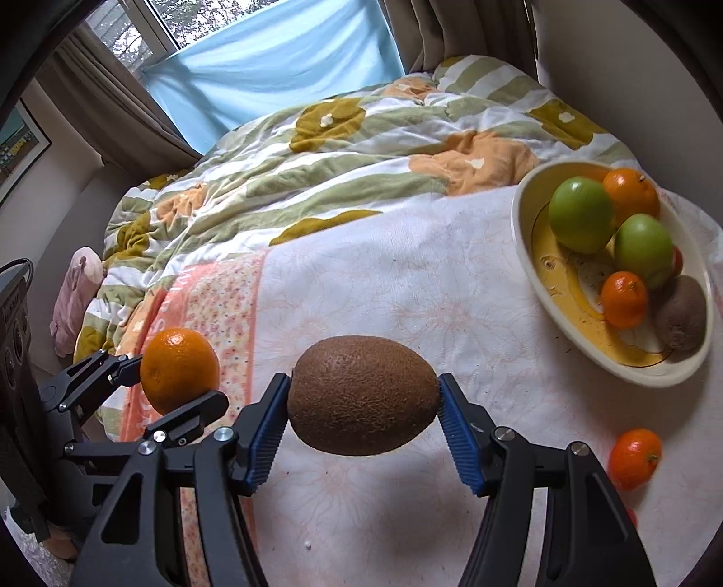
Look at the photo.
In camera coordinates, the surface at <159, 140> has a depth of 87 cm.
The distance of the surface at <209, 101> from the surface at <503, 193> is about 145 cm.
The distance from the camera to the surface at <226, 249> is 62 cm.
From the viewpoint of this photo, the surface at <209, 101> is 92 cm away.
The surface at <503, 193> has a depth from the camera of 22 cm.
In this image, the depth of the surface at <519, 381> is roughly 14 cm.
